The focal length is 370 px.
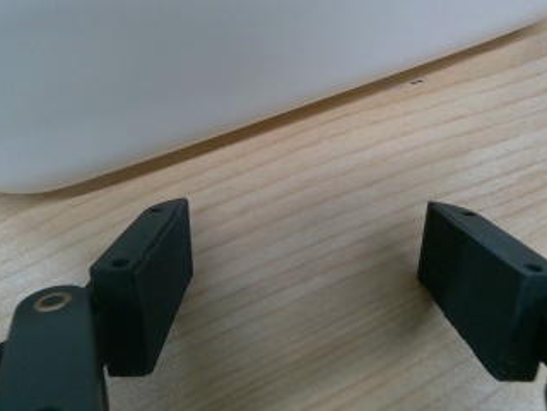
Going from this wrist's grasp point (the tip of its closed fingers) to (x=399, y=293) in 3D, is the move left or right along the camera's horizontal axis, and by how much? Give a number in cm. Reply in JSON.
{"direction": "right", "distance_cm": 2.7}

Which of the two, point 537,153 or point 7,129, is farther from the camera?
point 537,153

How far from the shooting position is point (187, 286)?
4.12 inches

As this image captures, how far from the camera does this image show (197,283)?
106mm

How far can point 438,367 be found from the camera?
96 mm

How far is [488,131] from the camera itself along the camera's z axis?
0.13 metres

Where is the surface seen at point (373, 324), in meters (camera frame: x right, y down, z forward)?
(0.027, 0.032, 0.101)

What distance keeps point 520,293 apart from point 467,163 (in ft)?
0.24

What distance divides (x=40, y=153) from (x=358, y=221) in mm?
91

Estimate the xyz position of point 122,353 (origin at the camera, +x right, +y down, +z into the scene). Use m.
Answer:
(-0.027, 0.027, 0.066)

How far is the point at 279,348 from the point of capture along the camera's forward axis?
0.10 metres

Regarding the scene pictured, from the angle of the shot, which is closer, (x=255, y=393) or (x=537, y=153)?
(x=255, y=393)

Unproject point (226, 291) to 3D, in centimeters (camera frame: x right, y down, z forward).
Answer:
(-1.3, 2.4, 10.5)

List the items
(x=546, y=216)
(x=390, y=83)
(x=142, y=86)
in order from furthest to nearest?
(x=390, y=83) → (x=546, y=216) → (x=142, y=86)

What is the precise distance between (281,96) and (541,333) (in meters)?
0.09

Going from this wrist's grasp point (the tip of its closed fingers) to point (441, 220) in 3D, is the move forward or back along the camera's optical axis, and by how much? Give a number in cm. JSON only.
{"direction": "back", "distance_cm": 2.9}

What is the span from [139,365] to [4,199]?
87 millimetres

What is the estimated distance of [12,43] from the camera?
2.77 inches

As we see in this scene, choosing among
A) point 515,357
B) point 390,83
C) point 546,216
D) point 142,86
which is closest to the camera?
point 515,357

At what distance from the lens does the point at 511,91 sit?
0.14m

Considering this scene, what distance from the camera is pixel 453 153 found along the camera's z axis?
5.08 inches

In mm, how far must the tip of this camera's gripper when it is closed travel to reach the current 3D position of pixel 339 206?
15

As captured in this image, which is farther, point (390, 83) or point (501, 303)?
point (390, 83)

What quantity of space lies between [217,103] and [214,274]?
0.05 meters

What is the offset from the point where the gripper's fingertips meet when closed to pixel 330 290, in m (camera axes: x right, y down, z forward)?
(0.008, 0.016, -0.008)

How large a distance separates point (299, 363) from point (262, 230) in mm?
39

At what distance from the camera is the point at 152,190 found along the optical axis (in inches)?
4.75
